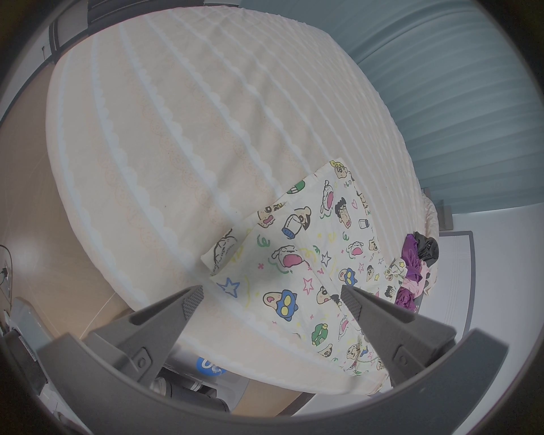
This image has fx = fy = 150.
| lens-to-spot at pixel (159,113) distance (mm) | 141 |
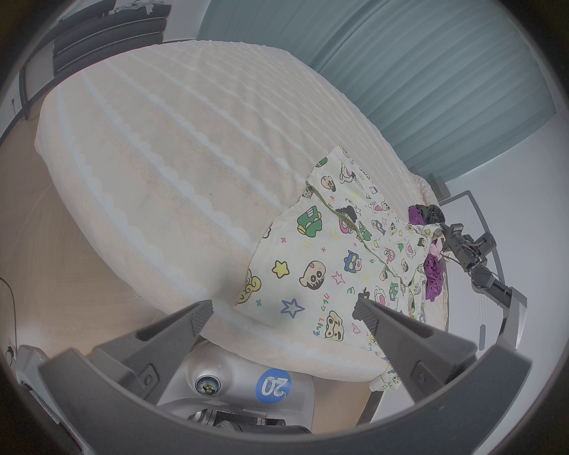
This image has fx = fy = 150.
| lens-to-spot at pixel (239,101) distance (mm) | 264 |
